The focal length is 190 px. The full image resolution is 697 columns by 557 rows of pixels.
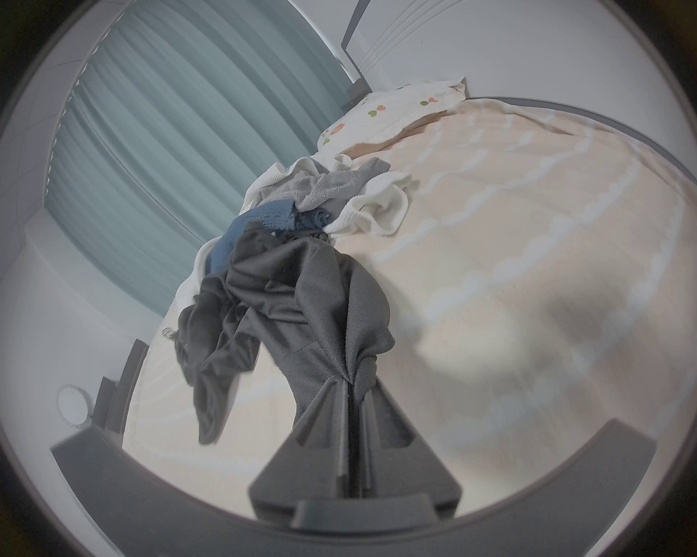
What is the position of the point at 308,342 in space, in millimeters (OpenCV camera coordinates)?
(-30, 50, 141)

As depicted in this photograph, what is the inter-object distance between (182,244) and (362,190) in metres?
1.98

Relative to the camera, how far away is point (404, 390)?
0.10 meters

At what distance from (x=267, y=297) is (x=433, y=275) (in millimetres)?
156

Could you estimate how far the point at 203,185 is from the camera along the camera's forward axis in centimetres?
113.5

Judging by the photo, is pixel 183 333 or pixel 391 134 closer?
pixel 183 333

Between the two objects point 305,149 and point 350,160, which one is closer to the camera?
point 350,160

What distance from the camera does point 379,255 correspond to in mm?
189

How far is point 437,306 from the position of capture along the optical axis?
124 mm

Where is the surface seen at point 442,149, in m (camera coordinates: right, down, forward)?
(0.156, -0.213, 0.252)

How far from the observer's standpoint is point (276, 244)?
0.20 m

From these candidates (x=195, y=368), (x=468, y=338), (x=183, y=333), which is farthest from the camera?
(x=183, y=333)

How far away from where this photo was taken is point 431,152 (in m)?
0.26

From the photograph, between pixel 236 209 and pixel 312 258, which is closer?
pixel 312 258

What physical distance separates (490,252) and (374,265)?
10.4cm

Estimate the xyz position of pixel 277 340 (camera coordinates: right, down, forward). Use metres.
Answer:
(-0.062, 0.054, 0.155)

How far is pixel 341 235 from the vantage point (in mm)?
246

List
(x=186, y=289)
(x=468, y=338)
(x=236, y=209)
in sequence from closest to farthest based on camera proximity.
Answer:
(x=468, y=338)
(x=186, y=289)
(x=236, y=209)

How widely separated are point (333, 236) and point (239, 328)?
169 millimetres

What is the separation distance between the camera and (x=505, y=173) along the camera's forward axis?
0.501 feet

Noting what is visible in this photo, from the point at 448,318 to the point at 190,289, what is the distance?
0.35 metres

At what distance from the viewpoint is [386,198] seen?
0.20 m

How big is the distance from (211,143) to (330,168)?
1.37 m
